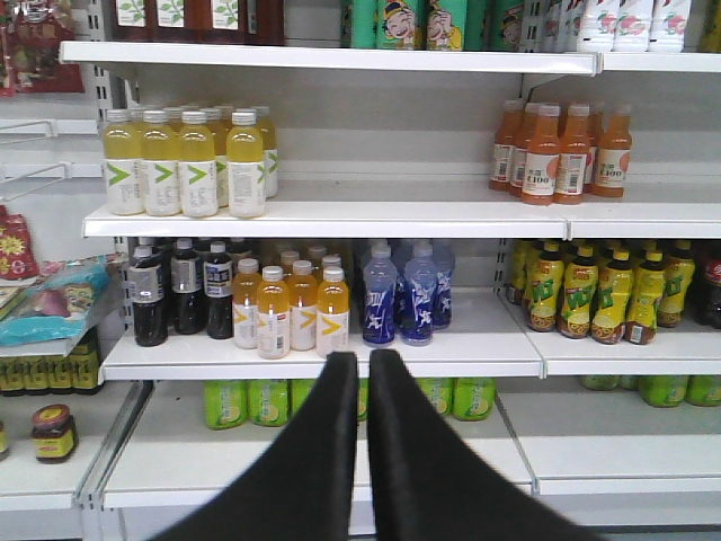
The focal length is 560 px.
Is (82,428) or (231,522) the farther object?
(82,428)

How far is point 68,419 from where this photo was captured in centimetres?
119.8

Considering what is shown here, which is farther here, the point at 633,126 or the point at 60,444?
the point at 633,126

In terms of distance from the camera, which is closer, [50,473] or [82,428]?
[50,473]

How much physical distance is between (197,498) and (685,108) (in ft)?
4.451

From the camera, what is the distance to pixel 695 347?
1.197 m

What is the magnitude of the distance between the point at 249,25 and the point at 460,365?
0.770m

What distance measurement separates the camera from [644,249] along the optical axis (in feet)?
3.869

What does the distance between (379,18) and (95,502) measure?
1074 millimetres

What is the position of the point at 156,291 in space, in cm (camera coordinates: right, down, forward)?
(-40.7, 8.0, 113.3)

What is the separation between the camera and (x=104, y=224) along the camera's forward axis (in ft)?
3.227

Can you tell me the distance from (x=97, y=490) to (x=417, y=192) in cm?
90.5

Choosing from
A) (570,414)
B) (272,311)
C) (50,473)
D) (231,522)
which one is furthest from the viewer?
(570,414)

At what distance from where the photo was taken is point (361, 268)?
1.211m

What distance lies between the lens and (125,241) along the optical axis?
1.311 metres

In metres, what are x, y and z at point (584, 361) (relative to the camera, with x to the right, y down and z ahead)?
(0.465, 0.225, 1.147)

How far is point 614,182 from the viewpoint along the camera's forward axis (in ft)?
3.903

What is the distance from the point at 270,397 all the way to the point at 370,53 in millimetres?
775

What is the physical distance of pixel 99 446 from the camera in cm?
123.7

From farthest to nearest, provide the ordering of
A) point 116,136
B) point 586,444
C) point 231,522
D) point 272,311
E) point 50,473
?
point 586,444 → point 50,473 → point 272,311 → point 116,136 → point 231,522

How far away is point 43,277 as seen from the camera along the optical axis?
1.275 meters

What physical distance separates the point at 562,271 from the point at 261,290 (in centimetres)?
63.7

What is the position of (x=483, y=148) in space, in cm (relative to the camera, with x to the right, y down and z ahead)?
(29.5, -24.2, 130.0)
